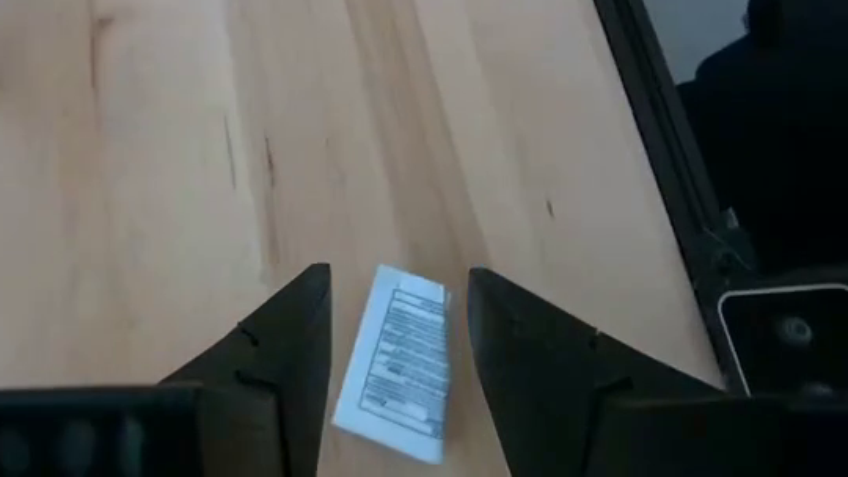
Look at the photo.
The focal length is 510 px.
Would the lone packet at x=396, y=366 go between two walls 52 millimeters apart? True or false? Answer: true
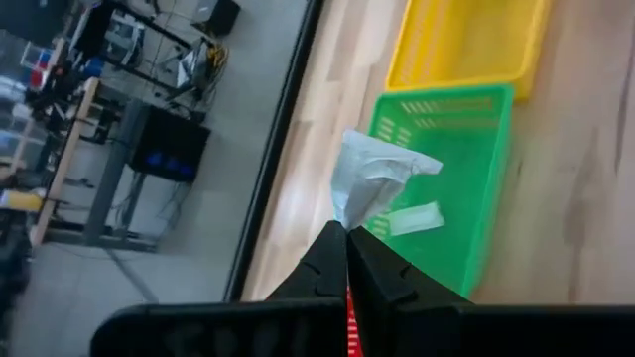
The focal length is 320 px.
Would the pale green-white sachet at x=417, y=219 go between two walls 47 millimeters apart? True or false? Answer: true
